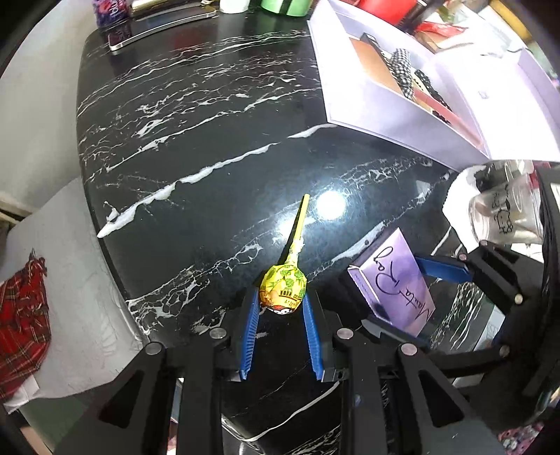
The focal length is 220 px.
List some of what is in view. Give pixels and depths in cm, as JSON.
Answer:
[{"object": "purple box", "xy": [392, 280], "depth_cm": 13.6}, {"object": "black marble table", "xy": [196, 116], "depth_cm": 13.4}, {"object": "lollipop", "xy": [282, 289], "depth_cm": 10.4}]

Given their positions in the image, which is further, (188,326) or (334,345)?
(188,326)

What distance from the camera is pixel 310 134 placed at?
155mm

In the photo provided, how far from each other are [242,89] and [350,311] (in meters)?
0.194

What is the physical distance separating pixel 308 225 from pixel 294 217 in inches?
0.42

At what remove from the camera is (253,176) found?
13.8 centimetres

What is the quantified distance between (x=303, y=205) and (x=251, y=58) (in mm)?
159

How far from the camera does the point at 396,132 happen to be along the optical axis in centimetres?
16.0

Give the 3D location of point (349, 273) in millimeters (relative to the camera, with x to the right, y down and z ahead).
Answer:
(50, 26, 145)

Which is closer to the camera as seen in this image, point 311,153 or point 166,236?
point 166,236

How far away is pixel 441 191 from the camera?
192 mm

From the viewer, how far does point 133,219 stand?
0.374ft

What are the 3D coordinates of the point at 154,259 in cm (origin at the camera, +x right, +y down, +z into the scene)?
(-7.6, 1.4, 11.5)

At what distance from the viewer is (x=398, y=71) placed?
0.165 meters

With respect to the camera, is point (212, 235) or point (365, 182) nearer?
point (212, 235)

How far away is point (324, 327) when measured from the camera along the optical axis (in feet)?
0.264

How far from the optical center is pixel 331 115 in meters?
0.156

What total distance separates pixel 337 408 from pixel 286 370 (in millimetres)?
65
